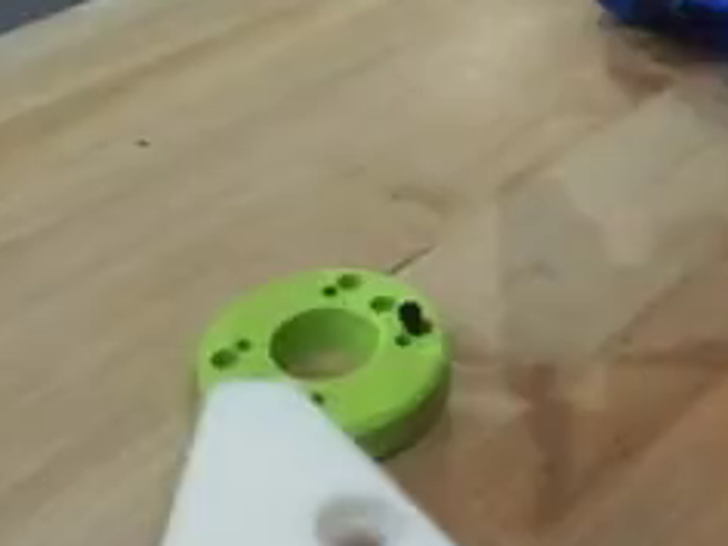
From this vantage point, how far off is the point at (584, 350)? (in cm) about 42.0 cm
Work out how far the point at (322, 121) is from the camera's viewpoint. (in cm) about 56.4 cm
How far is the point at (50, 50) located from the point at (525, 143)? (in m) about 0.277 m
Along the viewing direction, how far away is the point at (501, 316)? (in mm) about 439 mm
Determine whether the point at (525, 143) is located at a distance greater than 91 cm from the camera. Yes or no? no
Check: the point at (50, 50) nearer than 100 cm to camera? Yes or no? yes
